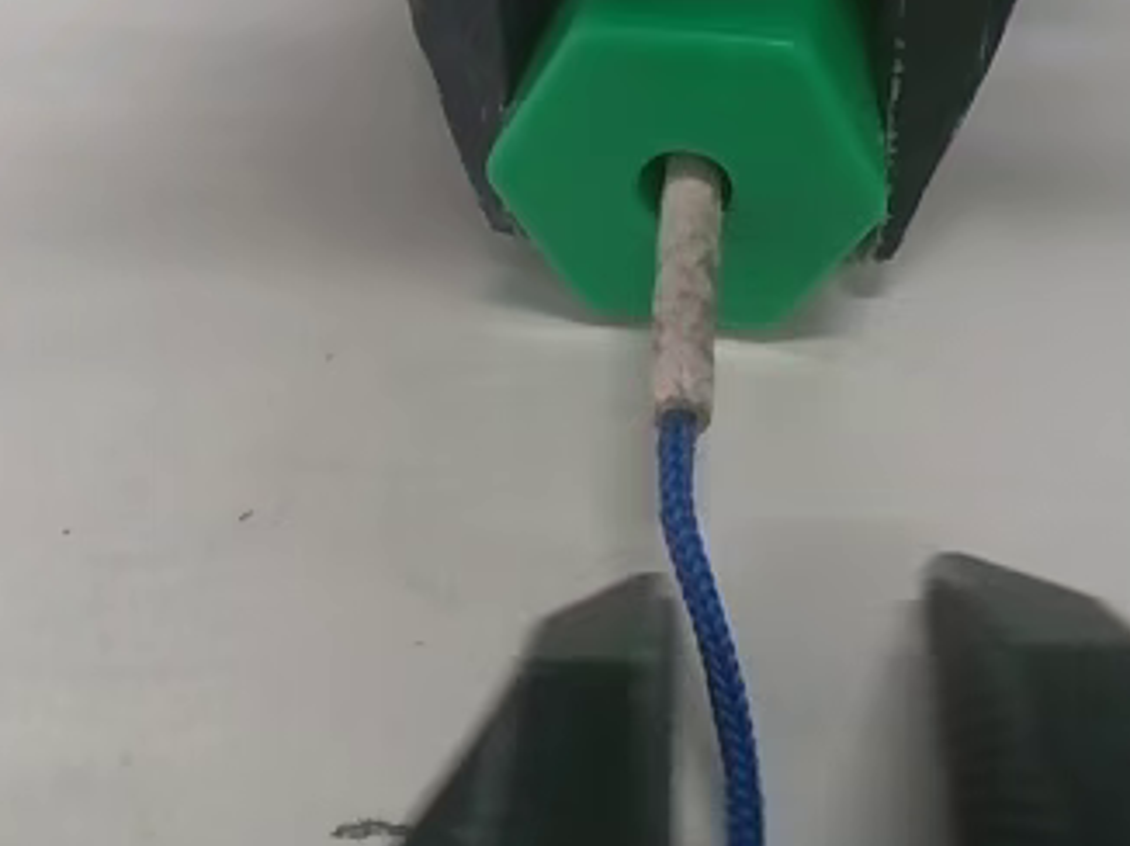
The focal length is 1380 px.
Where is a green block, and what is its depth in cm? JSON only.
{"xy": [708, 29], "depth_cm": 9.9}
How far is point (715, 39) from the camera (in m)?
0.10
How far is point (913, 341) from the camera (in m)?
0.12
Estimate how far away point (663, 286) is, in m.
0.11
